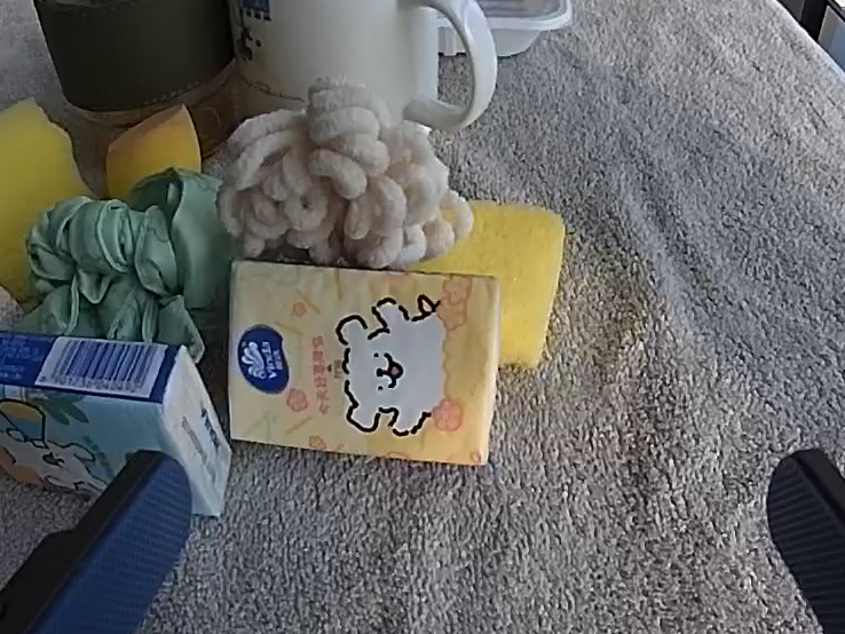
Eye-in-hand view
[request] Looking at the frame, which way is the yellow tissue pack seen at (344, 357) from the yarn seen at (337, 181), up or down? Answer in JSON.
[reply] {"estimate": "down"}
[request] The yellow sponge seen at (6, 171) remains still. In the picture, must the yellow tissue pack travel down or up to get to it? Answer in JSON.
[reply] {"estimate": "up"}
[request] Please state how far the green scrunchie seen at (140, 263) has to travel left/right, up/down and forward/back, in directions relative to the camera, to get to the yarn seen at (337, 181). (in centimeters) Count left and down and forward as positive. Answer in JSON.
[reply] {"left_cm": -6.6, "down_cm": -2.0, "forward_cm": -2.6}
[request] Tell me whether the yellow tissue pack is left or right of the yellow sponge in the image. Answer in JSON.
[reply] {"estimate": "right"}
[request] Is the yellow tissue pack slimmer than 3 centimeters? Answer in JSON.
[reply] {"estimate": false}
